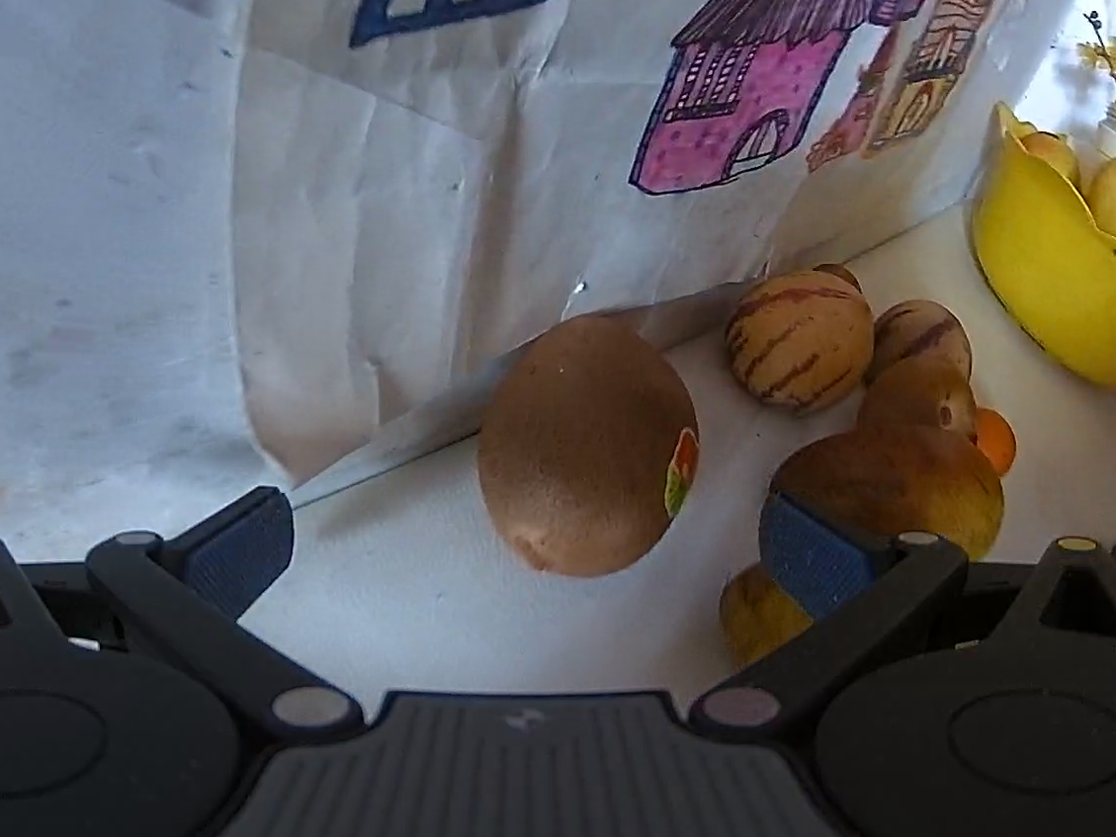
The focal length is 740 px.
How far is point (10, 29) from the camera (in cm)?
6.6
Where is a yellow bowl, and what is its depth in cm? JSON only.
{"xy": [1071, 285], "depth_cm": 33.8}
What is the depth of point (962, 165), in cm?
41.5
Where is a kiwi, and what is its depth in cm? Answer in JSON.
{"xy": [587, 450], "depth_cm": 15.8}
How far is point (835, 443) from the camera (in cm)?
20.8
